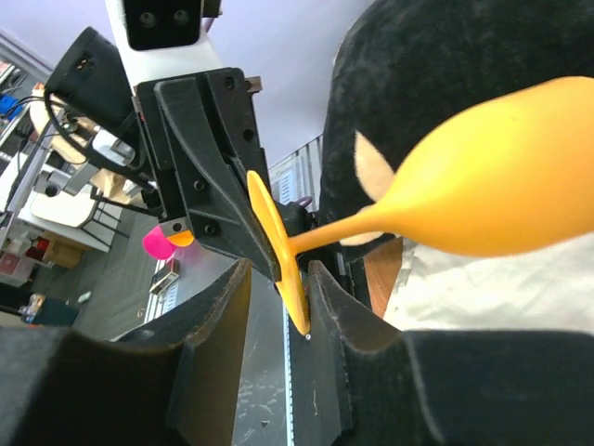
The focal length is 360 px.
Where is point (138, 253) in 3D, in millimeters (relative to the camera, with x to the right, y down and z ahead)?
(-1360, 286, 3145)

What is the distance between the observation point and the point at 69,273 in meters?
4.21

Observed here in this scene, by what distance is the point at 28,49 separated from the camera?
621mm

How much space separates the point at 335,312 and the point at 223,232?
0.14m

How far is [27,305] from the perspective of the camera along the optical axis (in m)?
3.35

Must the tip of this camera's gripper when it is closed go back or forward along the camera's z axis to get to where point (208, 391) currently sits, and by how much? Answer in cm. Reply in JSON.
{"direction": "back", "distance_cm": 7.7}

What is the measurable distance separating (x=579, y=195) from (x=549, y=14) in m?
0.24

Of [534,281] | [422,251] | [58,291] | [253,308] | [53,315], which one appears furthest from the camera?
[58,291]

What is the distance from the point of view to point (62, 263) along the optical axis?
408.7 centimetres

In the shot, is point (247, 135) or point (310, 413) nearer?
point (247, 135)

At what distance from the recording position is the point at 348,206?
44.3cm

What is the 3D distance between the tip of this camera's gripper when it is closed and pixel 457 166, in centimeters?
8.7

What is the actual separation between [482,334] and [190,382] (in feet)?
0.16

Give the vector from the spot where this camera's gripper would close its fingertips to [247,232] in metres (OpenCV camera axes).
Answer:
(-0.018, -0.013, 0.036)

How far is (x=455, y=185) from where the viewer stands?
15.4 cm

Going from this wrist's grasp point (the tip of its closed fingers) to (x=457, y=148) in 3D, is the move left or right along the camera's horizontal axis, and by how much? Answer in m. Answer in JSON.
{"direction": "right", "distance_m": 0.077}

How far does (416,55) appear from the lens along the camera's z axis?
36.9 centimetres

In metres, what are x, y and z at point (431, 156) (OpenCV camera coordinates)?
(0.062, -0.029, 0.163)

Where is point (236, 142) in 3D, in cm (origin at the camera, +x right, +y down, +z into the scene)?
(-3.2, -4.3, 20.0)

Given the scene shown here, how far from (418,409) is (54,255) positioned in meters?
4.85

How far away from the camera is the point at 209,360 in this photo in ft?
0.24

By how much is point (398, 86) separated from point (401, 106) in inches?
0.84

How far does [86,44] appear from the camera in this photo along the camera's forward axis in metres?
0.23

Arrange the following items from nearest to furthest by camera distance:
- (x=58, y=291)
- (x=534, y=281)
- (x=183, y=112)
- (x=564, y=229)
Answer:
1. (x=564, y=229)
2. (x=183, y=112)
3. (x=534, y=281)
4. (x=58, y=291)

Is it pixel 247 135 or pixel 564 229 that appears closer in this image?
pixel 564 229

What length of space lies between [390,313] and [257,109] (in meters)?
0.50

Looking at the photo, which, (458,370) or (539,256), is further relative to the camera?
(539,256)
